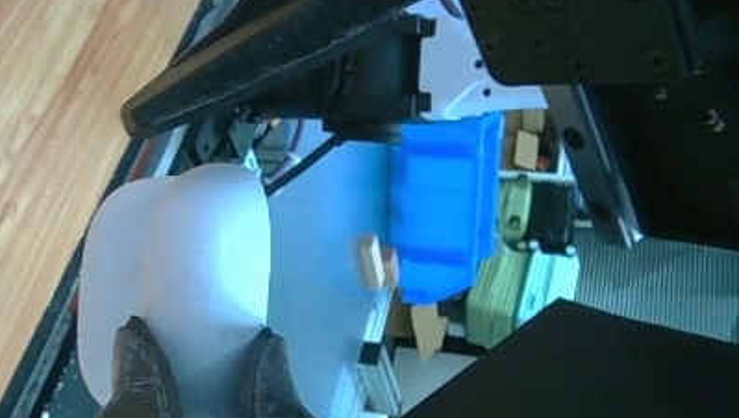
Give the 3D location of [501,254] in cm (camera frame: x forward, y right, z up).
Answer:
(449.6, 67.9, -25.0)

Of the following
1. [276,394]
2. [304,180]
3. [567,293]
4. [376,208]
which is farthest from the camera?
[567,293]

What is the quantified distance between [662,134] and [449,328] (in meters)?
4.262

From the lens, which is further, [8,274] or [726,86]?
[8,274]

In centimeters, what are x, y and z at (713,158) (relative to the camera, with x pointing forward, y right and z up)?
(17.7, 6.8, 1.0)

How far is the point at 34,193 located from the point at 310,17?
30.4 centimetres

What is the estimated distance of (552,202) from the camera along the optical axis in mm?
4605

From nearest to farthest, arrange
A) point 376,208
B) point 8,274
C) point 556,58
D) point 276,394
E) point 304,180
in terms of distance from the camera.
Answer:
point 276,394 → point 556,58 → point 8,274 → point 304,180 → point 376,208

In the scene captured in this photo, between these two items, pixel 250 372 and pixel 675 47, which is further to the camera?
pixel 675 47

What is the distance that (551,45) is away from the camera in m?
0.169

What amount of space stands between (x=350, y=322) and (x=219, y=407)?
0.836 m

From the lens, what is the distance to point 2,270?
366 millimetres

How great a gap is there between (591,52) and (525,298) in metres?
4.139

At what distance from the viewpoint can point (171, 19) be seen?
19.98 inches

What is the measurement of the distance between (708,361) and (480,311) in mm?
4211

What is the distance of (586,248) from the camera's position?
432.1 centimetres

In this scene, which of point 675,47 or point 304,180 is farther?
point 304,180

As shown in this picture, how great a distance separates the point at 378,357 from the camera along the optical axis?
0.969m

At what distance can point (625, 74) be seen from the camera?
160mm

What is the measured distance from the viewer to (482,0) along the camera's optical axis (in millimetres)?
176

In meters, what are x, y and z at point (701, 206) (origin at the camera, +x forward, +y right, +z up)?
(0.187, 0.070, 0.000)

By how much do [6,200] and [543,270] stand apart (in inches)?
159.86

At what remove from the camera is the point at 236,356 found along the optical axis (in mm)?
132
